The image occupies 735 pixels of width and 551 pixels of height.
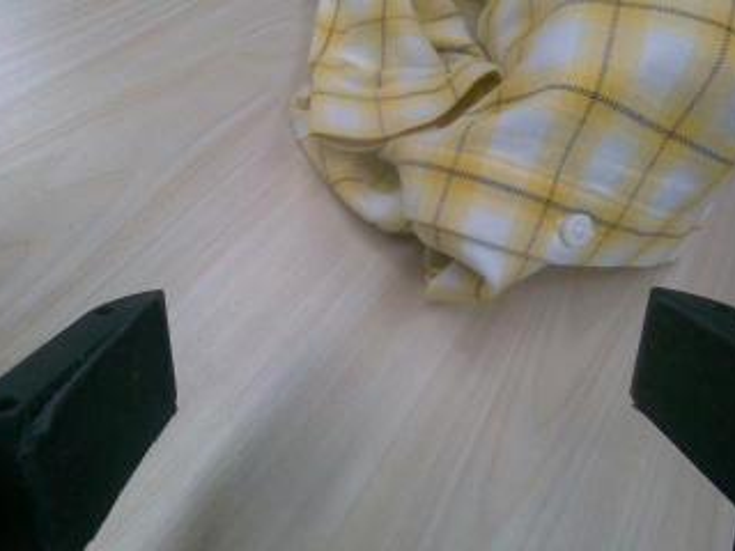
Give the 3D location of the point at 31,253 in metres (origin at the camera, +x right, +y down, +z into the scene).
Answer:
(-0.106, -0.007, 0.152)

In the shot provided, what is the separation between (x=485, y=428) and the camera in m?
0.161

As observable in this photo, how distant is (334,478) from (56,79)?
18.1 centimetres

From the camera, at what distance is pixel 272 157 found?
19.5cm

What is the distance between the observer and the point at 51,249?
154 mm

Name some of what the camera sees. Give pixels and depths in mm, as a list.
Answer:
- white button (575, 230): 150 mm

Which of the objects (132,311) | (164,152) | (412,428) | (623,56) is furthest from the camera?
(164,152)

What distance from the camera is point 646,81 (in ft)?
0.440

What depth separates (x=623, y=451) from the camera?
0.554 ft

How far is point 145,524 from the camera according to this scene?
0.126 m

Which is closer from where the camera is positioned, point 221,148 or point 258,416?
point 258,416

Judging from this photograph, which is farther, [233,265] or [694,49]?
[233,265]

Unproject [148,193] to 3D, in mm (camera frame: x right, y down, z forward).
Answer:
(-78, -29, 173)

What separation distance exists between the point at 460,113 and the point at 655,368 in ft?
0.379

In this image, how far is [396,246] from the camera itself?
0.188 metres

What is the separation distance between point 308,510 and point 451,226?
0.089 meters

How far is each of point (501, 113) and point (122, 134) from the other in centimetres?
13.7

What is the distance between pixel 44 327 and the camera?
142 mm
